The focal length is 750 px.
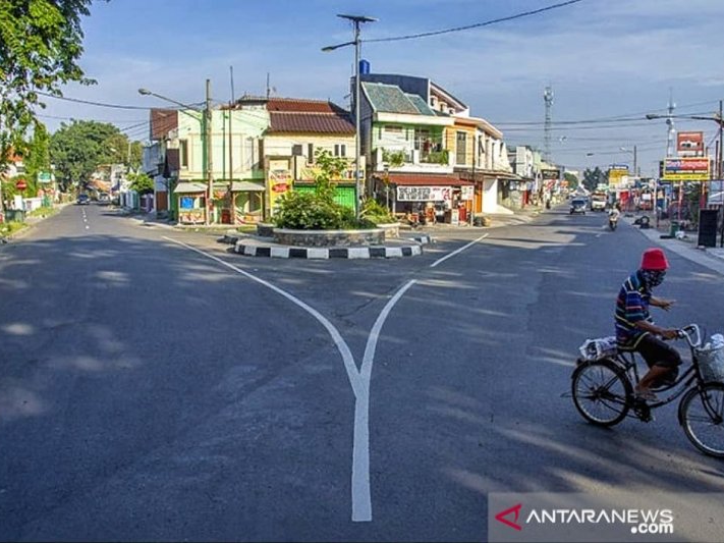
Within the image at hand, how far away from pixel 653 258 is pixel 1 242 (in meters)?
28.7

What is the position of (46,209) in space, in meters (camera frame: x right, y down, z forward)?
(-32.03, -6.30, 76.55)

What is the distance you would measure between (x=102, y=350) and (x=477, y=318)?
550 cm

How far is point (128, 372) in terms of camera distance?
8.15 m

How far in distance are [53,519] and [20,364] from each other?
450cm

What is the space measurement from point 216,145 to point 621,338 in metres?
41.7

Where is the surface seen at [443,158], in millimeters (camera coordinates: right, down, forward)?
(5228, -7254, 48326)

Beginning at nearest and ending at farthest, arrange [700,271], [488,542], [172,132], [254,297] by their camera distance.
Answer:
[488,542], [254,297], [700,271], [172,132]

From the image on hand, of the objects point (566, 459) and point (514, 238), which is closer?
point (566, 459)

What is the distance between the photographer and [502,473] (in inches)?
207

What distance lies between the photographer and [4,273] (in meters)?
17.8

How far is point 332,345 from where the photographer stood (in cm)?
946

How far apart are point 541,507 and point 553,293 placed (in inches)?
406

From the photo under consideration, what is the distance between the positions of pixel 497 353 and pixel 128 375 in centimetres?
428

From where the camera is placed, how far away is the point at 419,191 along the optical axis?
143 feet

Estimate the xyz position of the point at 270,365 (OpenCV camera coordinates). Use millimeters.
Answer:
(-1024, 1046, 8418)

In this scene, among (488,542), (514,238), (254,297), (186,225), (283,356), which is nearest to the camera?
(488,542)

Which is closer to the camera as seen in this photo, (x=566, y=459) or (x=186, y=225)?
(x=566, y=459)

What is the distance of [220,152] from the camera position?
150 feet

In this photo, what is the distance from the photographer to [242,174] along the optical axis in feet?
151

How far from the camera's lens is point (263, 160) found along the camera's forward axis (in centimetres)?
4555

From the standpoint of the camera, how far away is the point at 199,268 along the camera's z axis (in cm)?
1865

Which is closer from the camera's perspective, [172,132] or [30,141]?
[30,141]
